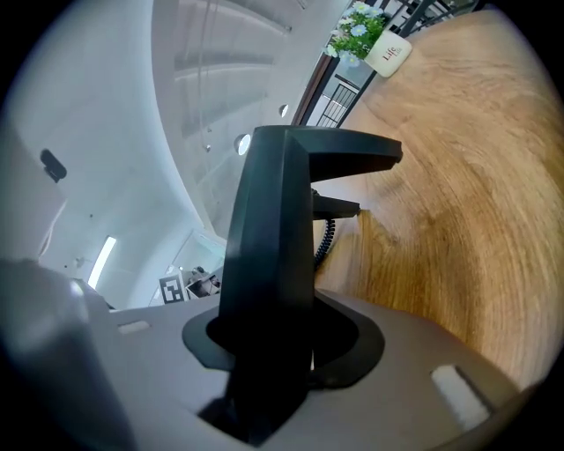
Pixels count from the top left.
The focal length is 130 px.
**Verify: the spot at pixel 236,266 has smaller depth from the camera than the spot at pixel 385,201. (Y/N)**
Y

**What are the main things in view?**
Black gripper fingers, potted flowers, coiled black cord, ceiling lights

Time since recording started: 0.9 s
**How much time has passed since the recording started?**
0.9 seconds

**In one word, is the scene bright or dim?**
Bright

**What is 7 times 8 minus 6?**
50

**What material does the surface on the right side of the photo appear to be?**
Wood

